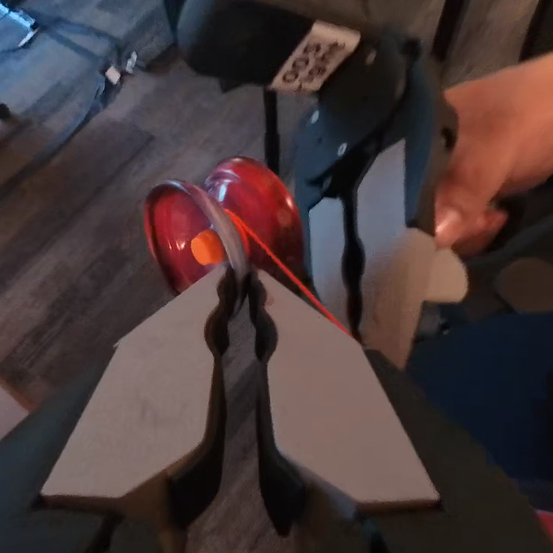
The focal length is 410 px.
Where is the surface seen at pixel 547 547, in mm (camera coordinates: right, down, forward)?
(38, 39, 59)

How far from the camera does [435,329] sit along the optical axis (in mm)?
1265

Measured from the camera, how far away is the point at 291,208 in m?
0.15

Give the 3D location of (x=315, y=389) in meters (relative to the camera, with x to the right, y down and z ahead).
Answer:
(0.007, 0.024, 0.084)

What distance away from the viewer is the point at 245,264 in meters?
0.13

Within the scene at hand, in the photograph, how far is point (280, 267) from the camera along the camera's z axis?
0.15 metres

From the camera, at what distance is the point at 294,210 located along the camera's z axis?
153mm

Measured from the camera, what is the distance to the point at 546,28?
0.50 meters

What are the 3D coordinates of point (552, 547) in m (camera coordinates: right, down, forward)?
(0.039, 0.039, 0.059)

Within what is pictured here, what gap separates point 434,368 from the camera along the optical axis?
0.43 m

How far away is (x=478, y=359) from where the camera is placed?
36.6 cm

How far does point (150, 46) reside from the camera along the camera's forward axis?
2028 mm
